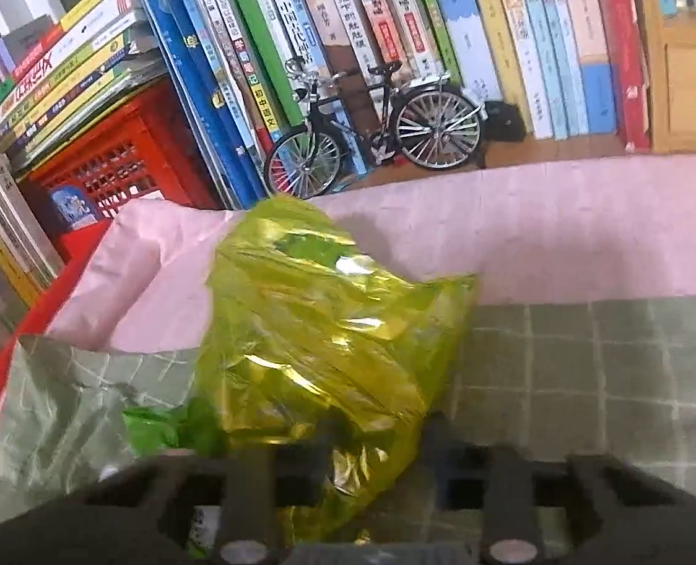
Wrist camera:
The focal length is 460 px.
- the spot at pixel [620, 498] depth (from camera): 64 millimetres
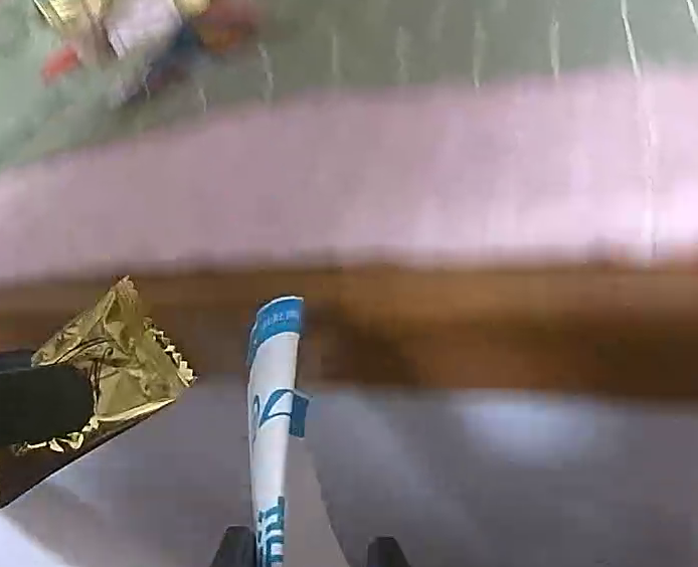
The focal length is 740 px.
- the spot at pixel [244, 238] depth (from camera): 237 millimetres
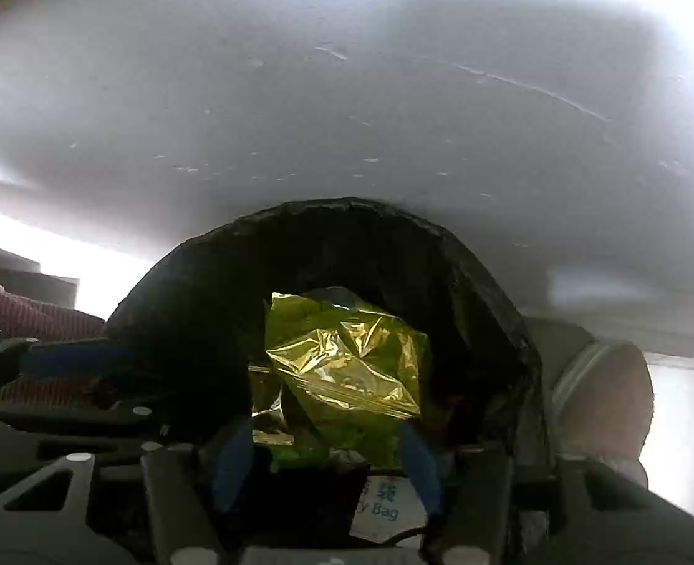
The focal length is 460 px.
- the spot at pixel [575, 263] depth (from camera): 265 millimetres
